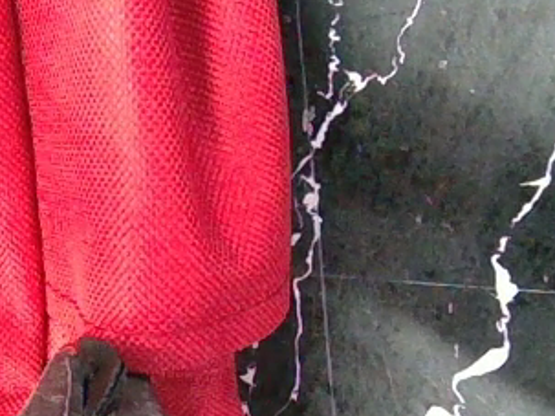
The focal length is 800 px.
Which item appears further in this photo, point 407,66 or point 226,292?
point 407,66

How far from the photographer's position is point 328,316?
0.607ft

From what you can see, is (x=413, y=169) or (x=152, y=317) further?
(x=413, y=169)

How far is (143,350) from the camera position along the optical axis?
131 millimetres

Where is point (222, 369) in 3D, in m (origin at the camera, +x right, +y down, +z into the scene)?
(-0.011, 0.031, 0.150)

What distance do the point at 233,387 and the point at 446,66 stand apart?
7.3 centimetres

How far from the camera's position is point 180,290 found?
12.9 cm

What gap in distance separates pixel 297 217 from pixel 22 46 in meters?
0.074

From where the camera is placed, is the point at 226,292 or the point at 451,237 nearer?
the point at 226,292

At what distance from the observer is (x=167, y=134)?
12.8 centimetres

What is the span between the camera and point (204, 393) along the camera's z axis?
145mm

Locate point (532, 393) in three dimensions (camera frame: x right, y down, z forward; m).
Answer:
(0.049, 0.037, 0.164)

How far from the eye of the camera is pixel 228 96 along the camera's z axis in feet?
0.448

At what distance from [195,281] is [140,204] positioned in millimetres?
16

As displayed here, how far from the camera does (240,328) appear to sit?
0.137 meters

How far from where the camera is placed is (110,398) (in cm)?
11.0

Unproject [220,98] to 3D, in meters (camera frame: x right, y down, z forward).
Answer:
(-0.010, -0.018, 0.136)

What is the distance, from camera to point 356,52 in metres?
0.167

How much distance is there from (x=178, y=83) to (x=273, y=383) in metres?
0.094

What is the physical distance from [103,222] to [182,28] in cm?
3.5
